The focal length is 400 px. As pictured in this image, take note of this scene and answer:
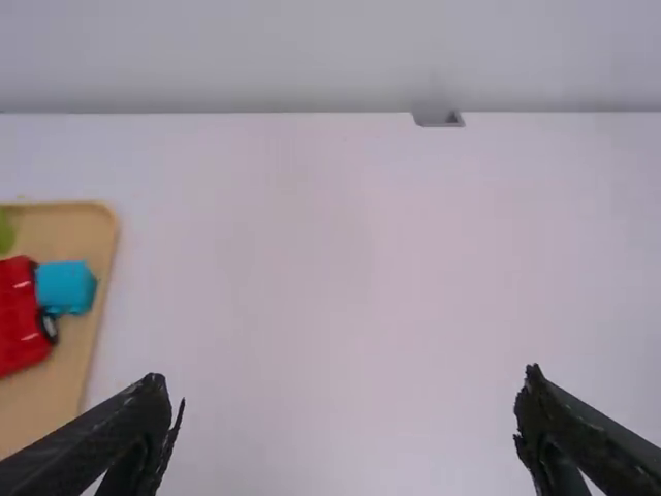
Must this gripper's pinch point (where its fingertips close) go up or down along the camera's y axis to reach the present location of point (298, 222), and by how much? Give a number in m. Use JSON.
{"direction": "up", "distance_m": 0.063}

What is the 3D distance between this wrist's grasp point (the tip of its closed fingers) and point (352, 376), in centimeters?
22.9

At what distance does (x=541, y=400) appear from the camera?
8.5 cm

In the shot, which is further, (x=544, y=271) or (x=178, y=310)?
(x=544, y=271)

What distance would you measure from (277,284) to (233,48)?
28.8cm

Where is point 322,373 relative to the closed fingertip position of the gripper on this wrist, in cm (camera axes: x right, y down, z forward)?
(-1.3, 6.0, 21.9)

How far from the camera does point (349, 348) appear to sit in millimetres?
328

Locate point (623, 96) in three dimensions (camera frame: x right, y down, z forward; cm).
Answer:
(41.5, -22.7, 58.3)

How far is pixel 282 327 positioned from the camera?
1.095 feet

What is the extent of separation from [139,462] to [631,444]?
9.0 cm

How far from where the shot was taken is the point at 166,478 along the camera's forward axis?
10.34 inches

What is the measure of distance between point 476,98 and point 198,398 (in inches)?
19.90

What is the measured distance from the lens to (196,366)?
1.011 ft

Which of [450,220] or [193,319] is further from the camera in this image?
[450,220]

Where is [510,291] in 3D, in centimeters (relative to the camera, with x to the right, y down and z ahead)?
(16.0, 3.7, 37.6)

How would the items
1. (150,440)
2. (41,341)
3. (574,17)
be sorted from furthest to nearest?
1. (574,17)
2. (41,341)
3. (150,440)

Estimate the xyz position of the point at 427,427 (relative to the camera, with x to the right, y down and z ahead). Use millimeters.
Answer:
(65, 130, 297)

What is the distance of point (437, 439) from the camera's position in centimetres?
29.3

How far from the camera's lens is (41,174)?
408 mm

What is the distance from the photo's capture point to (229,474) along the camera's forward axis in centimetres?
26.8

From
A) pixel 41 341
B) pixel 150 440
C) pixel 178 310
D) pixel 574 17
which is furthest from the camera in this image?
pixel 574 17

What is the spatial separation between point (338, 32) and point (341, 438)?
1.382 feet

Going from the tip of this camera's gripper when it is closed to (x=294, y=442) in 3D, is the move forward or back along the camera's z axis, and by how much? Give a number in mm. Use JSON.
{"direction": "forward", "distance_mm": 188}

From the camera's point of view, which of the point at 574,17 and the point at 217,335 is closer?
the point at 217,335

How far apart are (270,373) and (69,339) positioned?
154 millimetres

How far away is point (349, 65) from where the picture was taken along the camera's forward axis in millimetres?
493

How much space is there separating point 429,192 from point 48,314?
367mm
